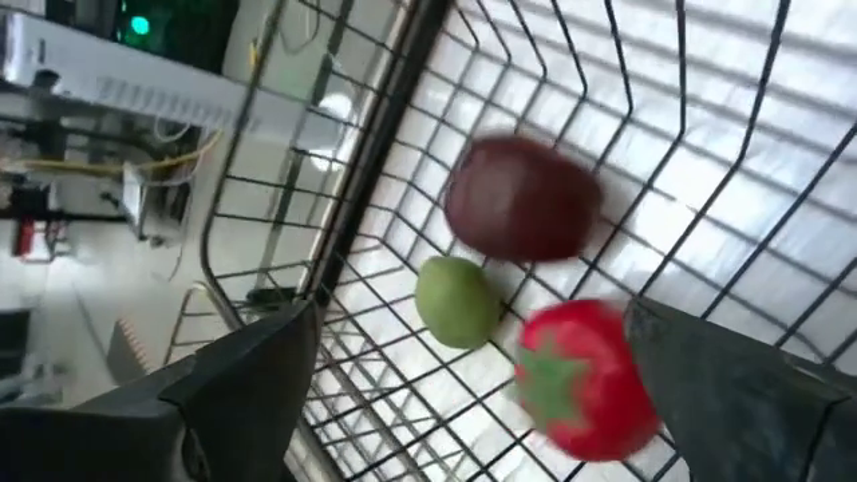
- left or right from the fingertips to the red tomato at 587,382: right
- up-down alignment to the red tomato at 587,382, tool frame: 0.05 metres down
- the red tomato at 587,382 ahead of fingertips along the tool axis: 0.05 metres
